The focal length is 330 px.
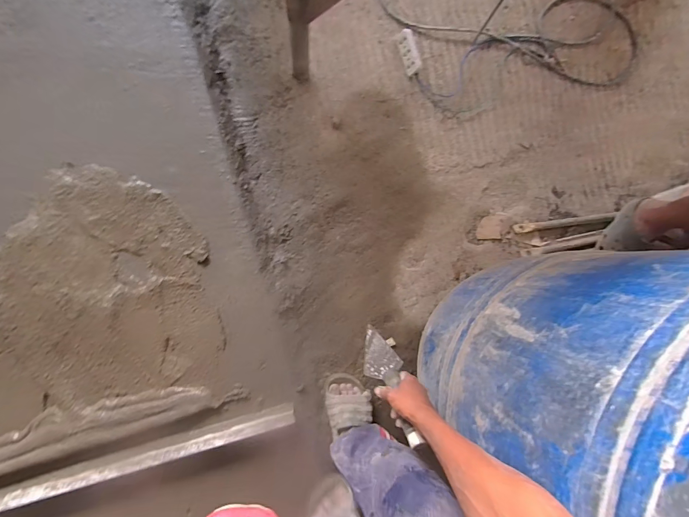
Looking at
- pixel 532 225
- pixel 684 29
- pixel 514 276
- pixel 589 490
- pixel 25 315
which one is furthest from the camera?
pixel 684 29

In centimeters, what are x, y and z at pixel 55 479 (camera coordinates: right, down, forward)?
(-62.4, 47.7, 70.7)

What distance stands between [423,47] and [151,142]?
2.533ft

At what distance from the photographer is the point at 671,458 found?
250 mm

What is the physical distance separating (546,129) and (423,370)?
0.809 m

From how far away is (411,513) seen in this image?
1.518ft

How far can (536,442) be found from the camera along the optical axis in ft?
1.218

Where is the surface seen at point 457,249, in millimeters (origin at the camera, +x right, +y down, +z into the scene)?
(319, -25, 924)

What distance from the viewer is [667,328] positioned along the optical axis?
0.307 m

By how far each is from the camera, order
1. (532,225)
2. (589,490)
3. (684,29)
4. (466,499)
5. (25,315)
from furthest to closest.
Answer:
(684,29) > (532,225) > (25,315) > (466,499) > (589,490)

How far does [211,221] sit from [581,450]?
30.13 inches

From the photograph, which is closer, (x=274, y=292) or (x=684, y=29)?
(x=274, y=292)

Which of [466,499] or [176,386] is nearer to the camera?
[466,499]

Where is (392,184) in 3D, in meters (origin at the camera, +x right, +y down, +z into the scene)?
(0.133, -0.203, 0.902)

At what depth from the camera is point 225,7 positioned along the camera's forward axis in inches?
34.49

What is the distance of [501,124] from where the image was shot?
0.956 meters

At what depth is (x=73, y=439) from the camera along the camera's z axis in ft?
2.400

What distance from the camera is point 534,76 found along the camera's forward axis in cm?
97.4

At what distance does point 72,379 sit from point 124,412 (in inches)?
5.33

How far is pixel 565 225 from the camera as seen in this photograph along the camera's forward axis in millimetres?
965

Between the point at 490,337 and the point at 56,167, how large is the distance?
95.8 cm

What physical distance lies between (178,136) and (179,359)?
52.3 centimetres

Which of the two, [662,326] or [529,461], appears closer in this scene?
[662,326]
